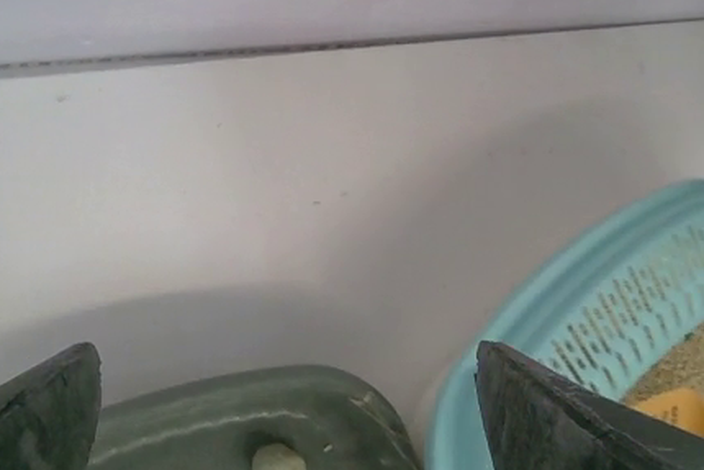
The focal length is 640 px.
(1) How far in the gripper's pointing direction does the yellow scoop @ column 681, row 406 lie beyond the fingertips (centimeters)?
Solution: Around 13.6 cm forward.
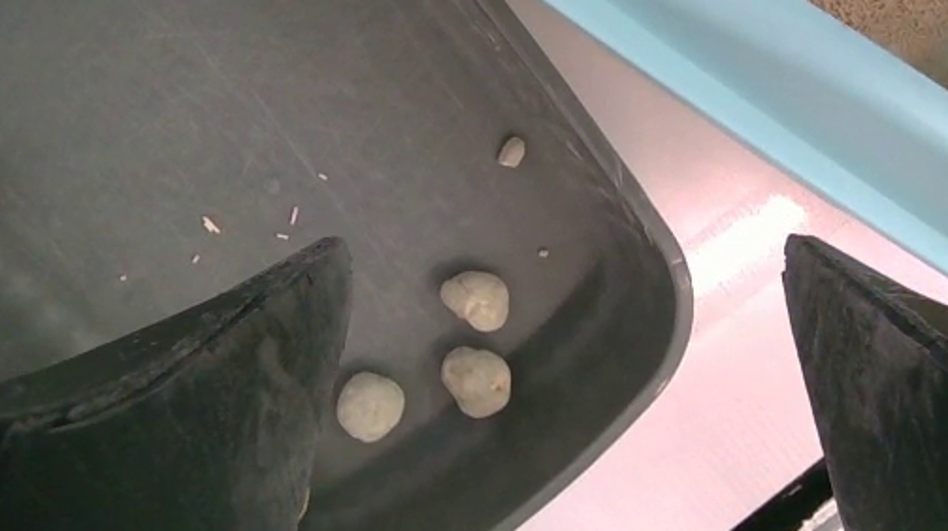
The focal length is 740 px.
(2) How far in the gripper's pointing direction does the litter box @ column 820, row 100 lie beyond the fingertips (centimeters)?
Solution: Around 8.3 cm forward.
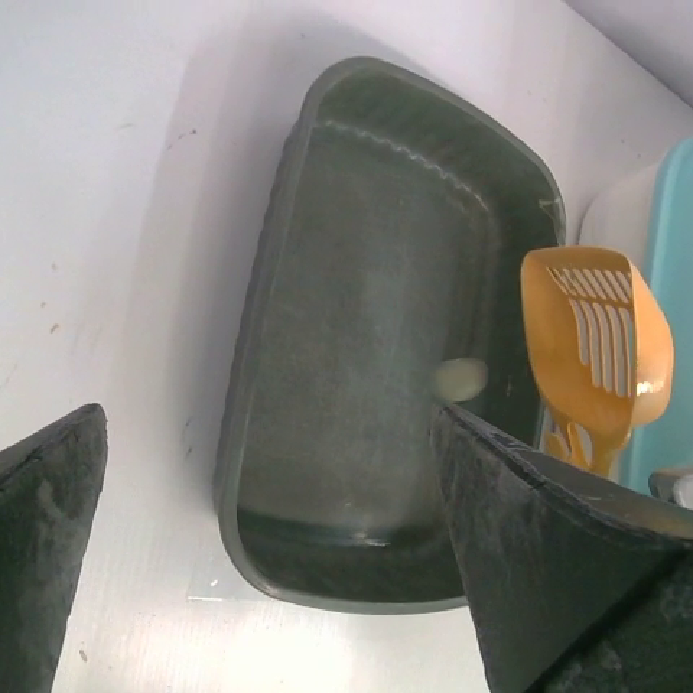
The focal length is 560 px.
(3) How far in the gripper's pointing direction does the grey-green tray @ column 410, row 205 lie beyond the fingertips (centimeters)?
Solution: Around 29.8 cm forward.
